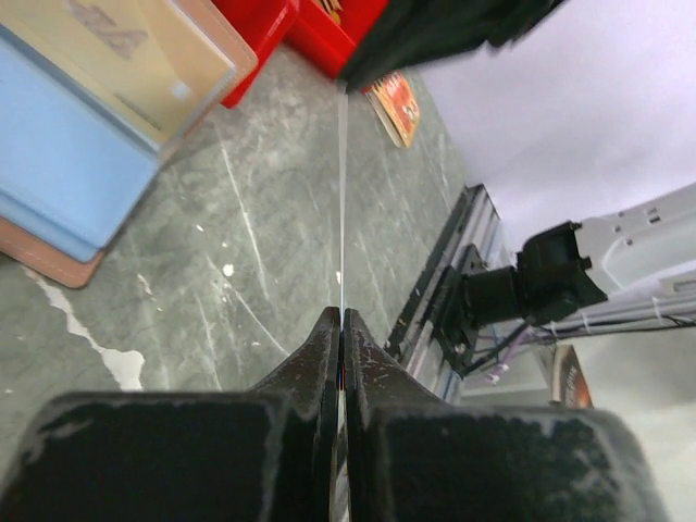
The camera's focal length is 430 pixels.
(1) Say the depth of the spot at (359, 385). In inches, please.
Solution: 3.2 in
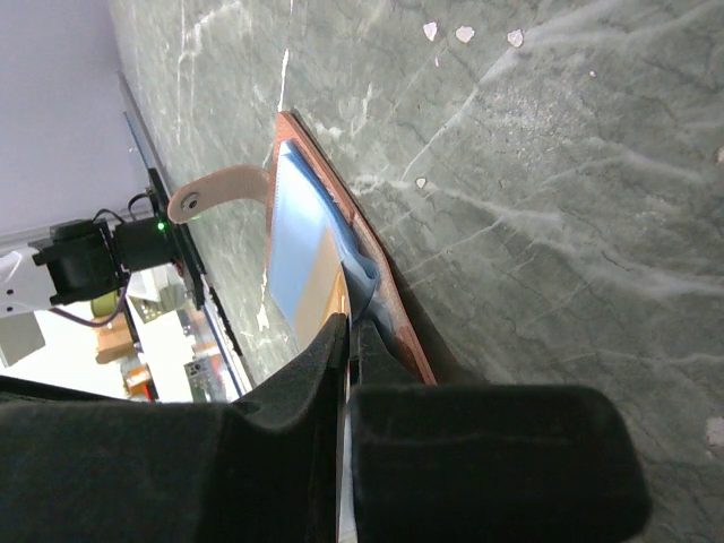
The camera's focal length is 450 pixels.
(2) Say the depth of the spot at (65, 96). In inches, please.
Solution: 25.3 in
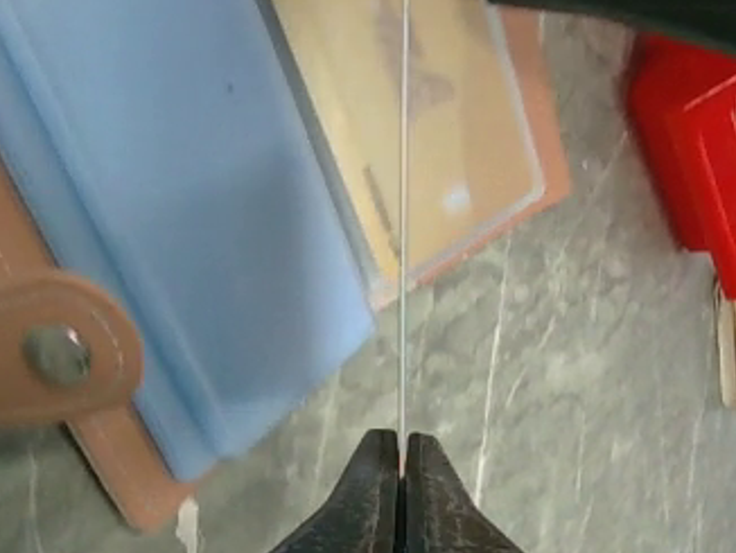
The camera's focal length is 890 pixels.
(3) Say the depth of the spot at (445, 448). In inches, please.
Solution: 10.4 in
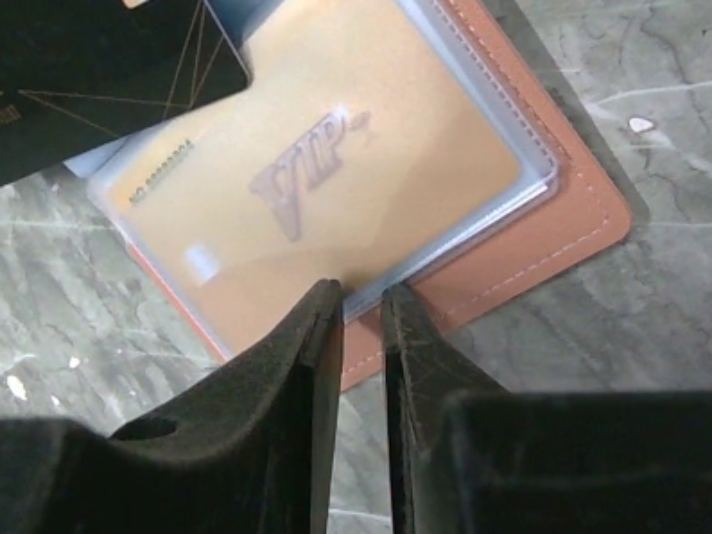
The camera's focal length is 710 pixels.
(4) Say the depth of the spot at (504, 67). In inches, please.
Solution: 5.0 in
